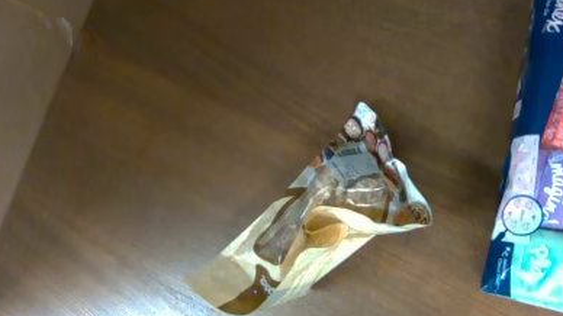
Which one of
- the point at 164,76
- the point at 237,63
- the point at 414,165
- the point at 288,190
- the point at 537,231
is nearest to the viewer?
the point at 537,231

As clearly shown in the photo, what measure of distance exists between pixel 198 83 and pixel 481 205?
30.6cm

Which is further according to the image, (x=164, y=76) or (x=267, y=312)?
(x=164, y=76)

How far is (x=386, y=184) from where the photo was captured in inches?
14.17

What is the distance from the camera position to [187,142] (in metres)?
0.50

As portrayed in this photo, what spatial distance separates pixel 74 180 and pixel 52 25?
0.17 meters

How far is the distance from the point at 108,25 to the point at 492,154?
447 millimetres

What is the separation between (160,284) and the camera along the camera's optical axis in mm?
491

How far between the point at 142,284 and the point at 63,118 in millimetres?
226

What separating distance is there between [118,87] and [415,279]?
1.262 feet

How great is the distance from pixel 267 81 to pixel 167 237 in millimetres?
189

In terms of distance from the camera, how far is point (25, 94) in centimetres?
57.1

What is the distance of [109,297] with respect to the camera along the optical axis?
518 mm

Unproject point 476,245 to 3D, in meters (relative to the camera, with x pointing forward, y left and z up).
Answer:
(0.361, -0.157, -0.070)

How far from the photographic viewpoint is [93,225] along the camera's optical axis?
542 mm

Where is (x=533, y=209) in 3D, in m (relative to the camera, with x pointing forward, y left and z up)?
(0.293, -0.166, -0.034)

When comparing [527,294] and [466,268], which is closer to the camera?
[527,294]

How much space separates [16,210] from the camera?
59.8cm

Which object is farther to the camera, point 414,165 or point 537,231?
point 414,165

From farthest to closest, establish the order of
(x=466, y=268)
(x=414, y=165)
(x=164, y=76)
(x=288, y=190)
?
(x=164, y=76) → (x=288, y=190) → (x=414, y=165) → (x=466, y=268)

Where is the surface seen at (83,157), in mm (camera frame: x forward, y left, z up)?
(563, 223, -1)

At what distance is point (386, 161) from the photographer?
0.38 metres

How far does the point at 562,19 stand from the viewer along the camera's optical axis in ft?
1.01
